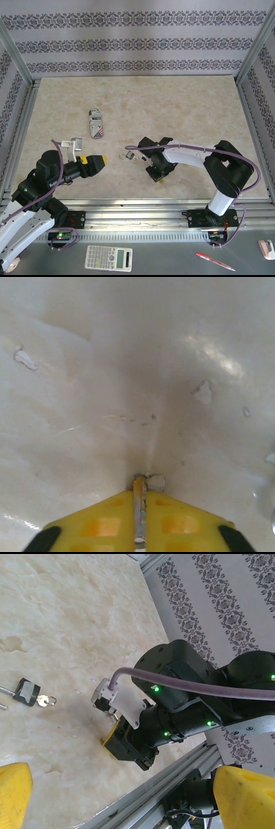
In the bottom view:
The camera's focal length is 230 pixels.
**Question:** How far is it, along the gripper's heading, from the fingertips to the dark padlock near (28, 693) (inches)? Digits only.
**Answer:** 8.2

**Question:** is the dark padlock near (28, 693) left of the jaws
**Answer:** Yep.

